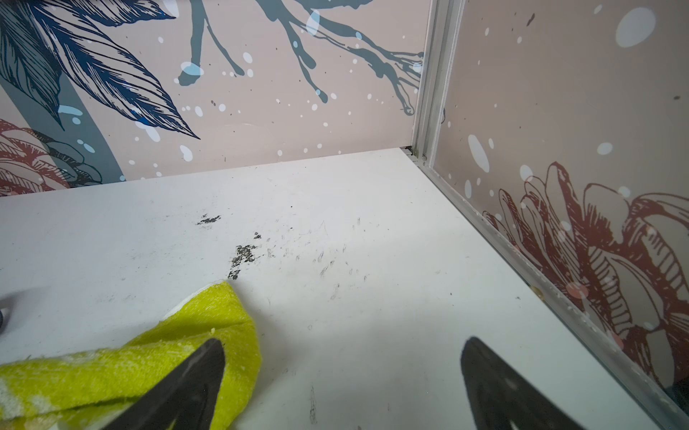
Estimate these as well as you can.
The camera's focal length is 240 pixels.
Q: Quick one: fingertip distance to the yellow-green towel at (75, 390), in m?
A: About 0.13 m.
